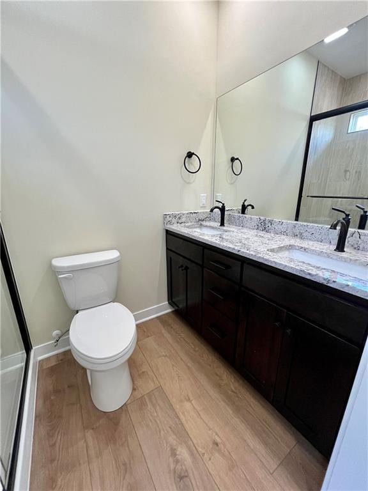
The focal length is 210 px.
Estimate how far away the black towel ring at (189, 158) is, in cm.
186.6
